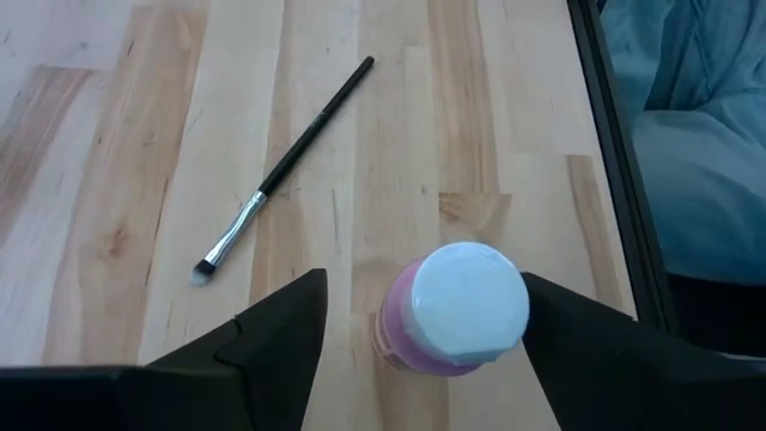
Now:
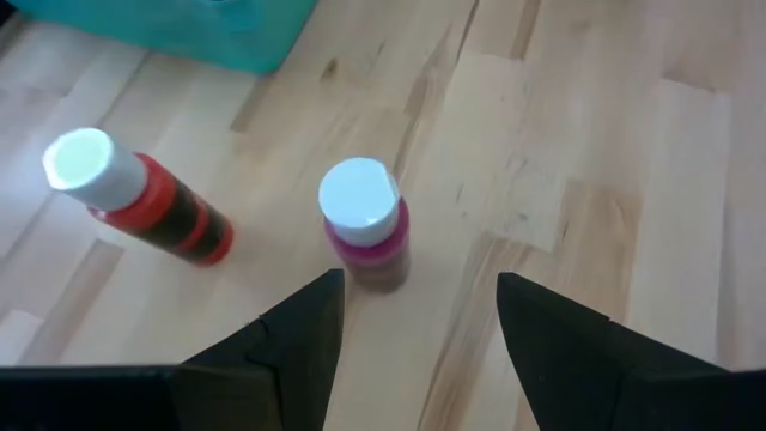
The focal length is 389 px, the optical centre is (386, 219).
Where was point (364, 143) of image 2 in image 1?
out of view
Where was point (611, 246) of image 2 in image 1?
[174, 54]
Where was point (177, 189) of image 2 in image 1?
out of view
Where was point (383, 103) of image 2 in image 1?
out of view
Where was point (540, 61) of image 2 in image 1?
out of view
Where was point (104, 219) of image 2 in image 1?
out of view
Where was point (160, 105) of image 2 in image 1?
out of view
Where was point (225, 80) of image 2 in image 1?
out of view
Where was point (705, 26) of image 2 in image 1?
out of view
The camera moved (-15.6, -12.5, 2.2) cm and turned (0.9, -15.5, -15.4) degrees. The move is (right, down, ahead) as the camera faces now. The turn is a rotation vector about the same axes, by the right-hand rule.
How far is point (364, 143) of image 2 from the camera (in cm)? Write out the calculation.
Match in image 1: out of view, so can't triangulate
Estimated depth ~ 25.1 cm
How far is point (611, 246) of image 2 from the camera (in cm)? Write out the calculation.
Match in image 1: (174, 54)
Lens distortion: small
Corrected for the turn = (174, 54) rotated by (-0.9, 15.5, 15.4) degrees = (339, 42)
Disparity in x = 339 - 611 = -272 px
Pixels from centre = 339 - 386 = -47 px
Depth = (focal length * move right - pixels from centre * move ahead) / disparity = (389 * (-15.6) - (-47) * 2.2) / (-272) = (-6068.4 - (-103.4)) / (-272) = -5965 / (-272) = 21.9 cm
